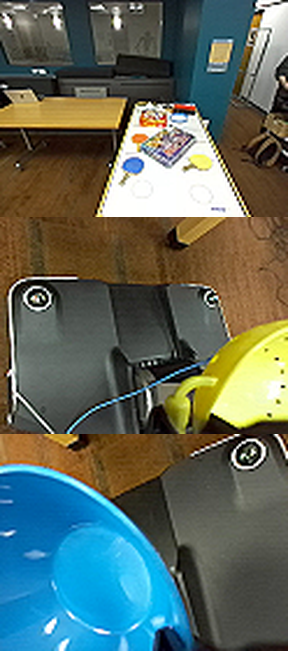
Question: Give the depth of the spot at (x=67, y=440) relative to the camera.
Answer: About 83.6 centimeters

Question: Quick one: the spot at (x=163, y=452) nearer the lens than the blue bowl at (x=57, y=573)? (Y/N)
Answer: N

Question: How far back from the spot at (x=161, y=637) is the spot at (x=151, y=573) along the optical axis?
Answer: About 3.5 centimeters

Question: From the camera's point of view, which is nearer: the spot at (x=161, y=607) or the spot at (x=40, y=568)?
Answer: The spot at (x=161, y=607)

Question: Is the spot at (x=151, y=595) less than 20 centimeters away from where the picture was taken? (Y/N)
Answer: Y

